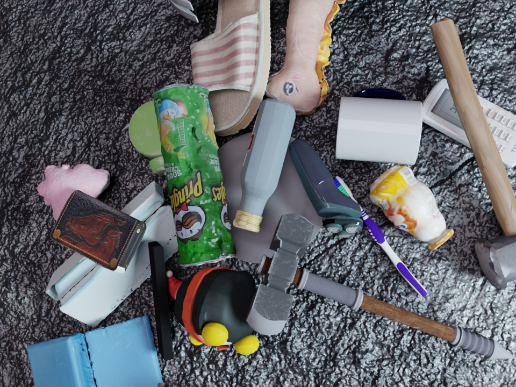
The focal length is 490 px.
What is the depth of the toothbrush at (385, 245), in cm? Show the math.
Edge pixels: (334, 177), (423, 296)
Actual size across the view ≈ 18.9 cm
Size in pixels = sqrt((423 - 334)^2 + (296 - 177)^2) = 149 px
Depth = focal length * actual size / size in pixels = 490 * 18.9 / 149 = 62.2 cm
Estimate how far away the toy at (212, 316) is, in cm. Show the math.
Edge pixels: (168, 291), (256, 291)
Actual size across the view ≈ 10.9 cm
Size in pixels = 256 - 168 = 88 px
Depth = focal length * actual size / size in pixels = 490 * 10.9 / 88 = 60.7 cm
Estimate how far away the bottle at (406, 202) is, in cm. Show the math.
Edge pixels: (381, 174), (444, 242)
Actual size across the view ≈ 11.4 cm
Size in pixels = sqrt((444 - 381)^2 + (242 - 174)^2) = 93 px
Depth = focal length * actual size / size in pixels = 490 * 11.4 / 93 = 60.1 cm
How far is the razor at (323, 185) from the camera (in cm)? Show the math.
Edge pixels: (289, 144), (359, 230)
Actual size across the view ≈ 14.0 cm
Size in pixels = sqrt((359 - 289)^2 + (230 - 144)^2) = 111 px
Depth = focal length * actual size / size in pixels = 490 * 14.0 / 111 = 61.8 cm
